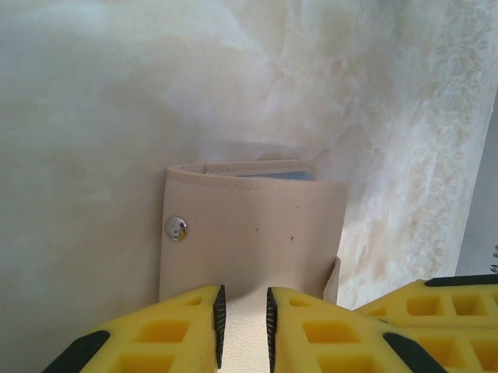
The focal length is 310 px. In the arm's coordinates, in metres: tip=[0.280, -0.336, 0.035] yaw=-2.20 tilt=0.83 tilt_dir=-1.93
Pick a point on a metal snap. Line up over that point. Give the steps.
Metal snap: pixel (175, 225)
Spot straight below the gripper: (238, 295)
Error right in the image: about -0.017 m
Error up in the image: about 0.026 m
Image right, in the arm's axes = (cos(yaw), sin(yaw)) = (cos(-2.20), sin(-2.20)) = (-0.589, -0.808)
Image up, in the arm's axes = (-sin(yaw), cos(yaw)) = (0.808, -0.589)
Move = error right * image right + error up * image up = -0.017 * (-0.589, -0.808) + 0.026 * (0.808, -0.589) = (0.031, -0.002) m
New position = tip + move = (0.280, -0.336) + (0.031, -0.002) = (0.311, -0.338) m
Length of the move = sqrt(0.031^2 + (-0.002)^2) = 0.031 m
Lined up already (within 0.02 m)? 0.031 >= 0.02, so no
